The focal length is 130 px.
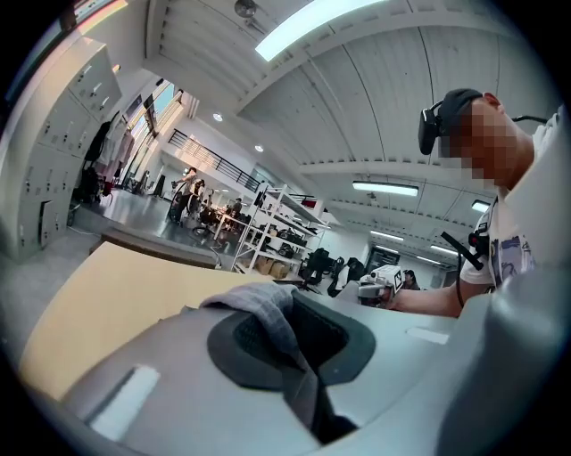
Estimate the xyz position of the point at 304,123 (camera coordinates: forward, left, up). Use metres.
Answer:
(1.873, -0.353, 1.708)

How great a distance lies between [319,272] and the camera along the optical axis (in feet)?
9.556

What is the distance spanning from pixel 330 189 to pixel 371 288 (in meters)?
3.811

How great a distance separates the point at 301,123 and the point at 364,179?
1.726 m

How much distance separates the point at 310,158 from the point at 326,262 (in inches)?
93.84

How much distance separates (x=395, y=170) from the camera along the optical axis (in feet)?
5.576

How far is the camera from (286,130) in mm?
2196

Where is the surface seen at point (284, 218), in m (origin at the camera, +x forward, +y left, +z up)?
(2.599, -0.019, 0.165)

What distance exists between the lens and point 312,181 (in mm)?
3635

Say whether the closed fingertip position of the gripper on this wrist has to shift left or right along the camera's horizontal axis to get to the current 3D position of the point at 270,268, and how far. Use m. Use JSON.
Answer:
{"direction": "left", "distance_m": 0.273}

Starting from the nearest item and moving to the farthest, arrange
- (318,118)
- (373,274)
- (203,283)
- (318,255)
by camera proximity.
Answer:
(373,274) < (203,283) < (318,118) < (318,255)

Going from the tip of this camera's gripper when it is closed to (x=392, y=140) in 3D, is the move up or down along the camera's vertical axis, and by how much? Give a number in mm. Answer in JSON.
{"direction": "up", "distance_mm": 1283}

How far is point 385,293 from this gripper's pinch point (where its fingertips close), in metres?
0.391

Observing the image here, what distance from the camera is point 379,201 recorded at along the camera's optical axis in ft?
10.219

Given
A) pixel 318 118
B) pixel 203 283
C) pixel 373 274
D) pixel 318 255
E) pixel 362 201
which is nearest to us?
pixel 373 274

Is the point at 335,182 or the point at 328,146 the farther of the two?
the point at 335,182

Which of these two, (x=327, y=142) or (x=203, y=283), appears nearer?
(x=203, y=283)

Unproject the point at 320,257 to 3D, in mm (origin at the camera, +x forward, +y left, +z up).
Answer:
(2884, -832, -684)

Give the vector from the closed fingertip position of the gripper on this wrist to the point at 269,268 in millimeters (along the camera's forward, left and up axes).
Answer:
(2623, 285, -815)

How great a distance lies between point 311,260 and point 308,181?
210.2cm

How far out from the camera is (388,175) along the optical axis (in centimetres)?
204.1

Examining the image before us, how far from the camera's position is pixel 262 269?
2659 mm

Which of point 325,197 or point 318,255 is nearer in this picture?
point 318,255

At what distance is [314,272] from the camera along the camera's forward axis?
9.453 feet

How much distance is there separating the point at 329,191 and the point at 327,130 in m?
2.181

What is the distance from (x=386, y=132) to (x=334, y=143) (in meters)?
0.910

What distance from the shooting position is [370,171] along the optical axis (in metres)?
2.030
